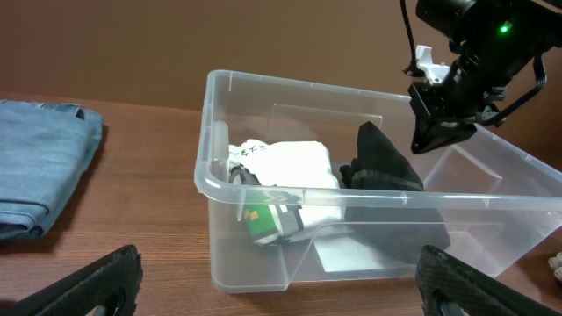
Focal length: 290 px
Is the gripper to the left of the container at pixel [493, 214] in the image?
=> yep
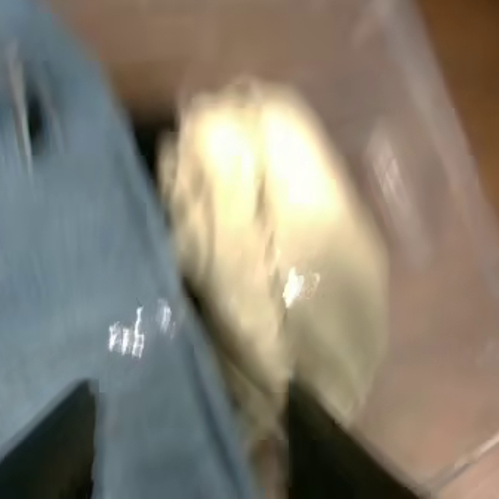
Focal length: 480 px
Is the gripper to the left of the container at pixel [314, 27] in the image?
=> yep
